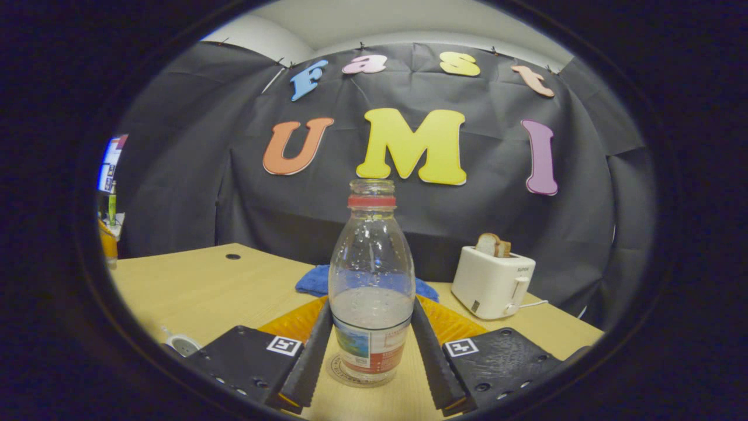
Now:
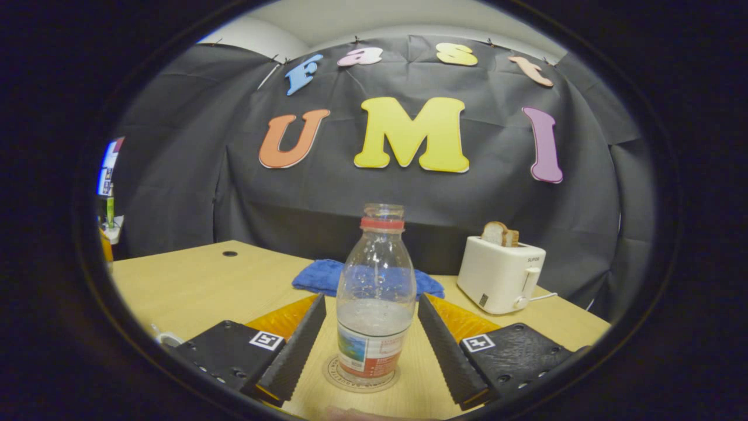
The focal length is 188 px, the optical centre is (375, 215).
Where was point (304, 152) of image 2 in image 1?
[307, 160]
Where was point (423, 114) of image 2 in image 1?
[424, 127]
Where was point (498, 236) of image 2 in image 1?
[491, 247]
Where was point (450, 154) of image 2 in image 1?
[448, 166]
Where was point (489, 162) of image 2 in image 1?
[486, 175]
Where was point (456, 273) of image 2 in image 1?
[450, 281]
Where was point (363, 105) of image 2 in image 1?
[366, 115]
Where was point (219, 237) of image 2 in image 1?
[221, 240]
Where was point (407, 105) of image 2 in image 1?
[409, 117]
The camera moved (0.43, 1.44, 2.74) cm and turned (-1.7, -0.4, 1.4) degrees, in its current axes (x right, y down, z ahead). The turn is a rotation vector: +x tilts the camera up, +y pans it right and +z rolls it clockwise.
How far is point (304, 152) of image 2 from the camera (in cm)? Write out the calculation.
In image 1: (307, 160)
Lens distortion: too large to triangulate
Depth ≈ 63.7 cm
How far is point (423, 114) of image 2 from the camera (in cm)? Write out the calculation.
In image 1: (424, 127)
Lens distortion: too large to triangulate
Depth ≈ 52.4 cm
